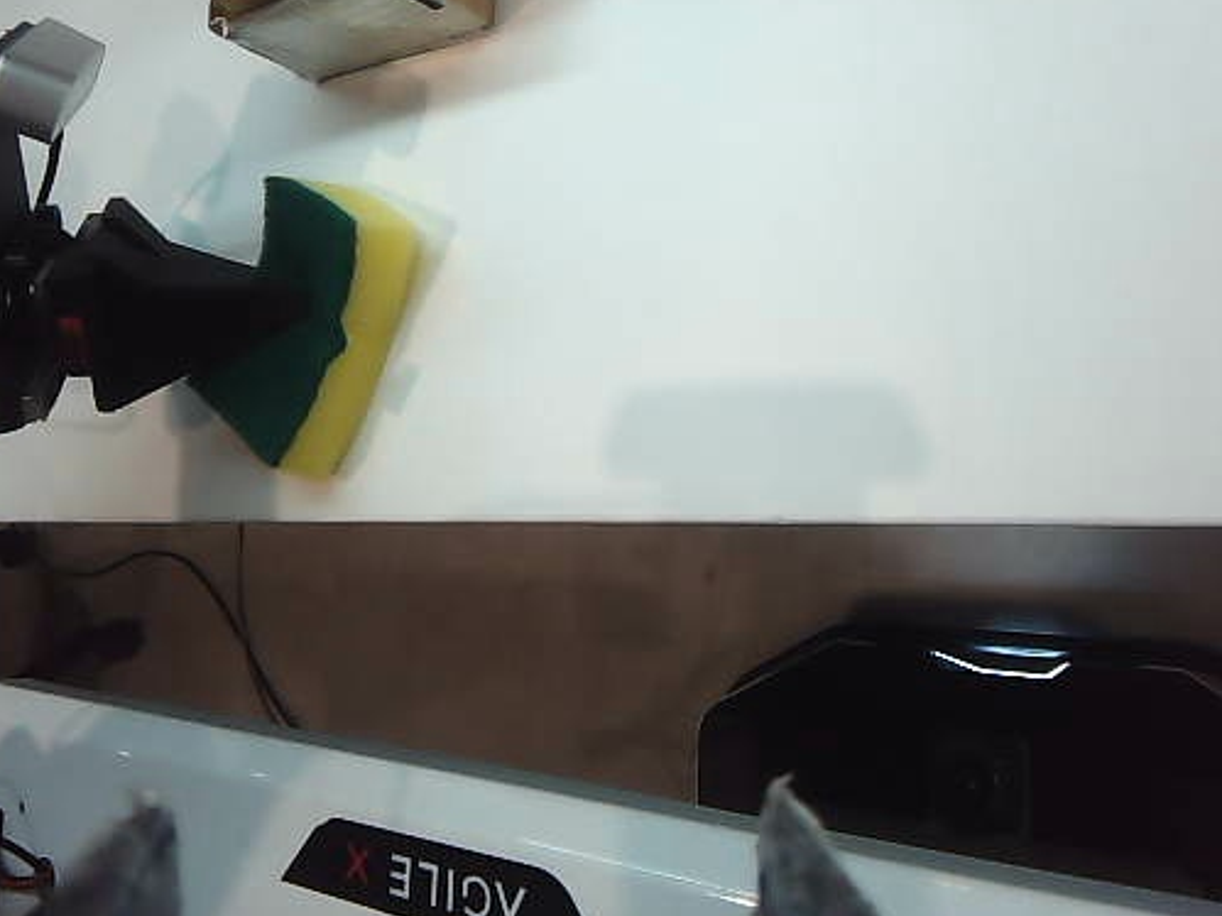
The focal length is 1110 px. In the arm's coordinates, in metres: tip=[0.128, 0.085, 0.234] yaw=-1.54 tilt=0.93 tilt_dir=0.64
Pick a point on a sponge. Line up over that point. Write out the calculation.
Sponge: pixel (331, 331)
Going straight down, the gripper lands at: (1103, 663)
Error right in the image ≈ -0.252 m
Error up in the image ≈ 0.102 m
Image right, in the arm's axes = (cos(yaw), sin(yaw)) = (cos(-1.54), sin(-1.54)) = (0.031, -1.000)
Image up, in the arm's axes = (-sin(yaw), cos(yaw)) = (1.000, 0.031)
Move = error right × image right + error up × image up = -0.252 × (0.031, -1.000) + 0.102 × (1.000, 0.031) = (0.094, 0.255) m
Target = tip + move = (0.128, 0.085) + (0.094, 0.255) = (0.222, 0.340) m
Length of the move = √(0.094² + 0.255²) = 0.272 m
Lined up to begin with (within 0.02 m)? 0.272 ≥ 0.02, so no
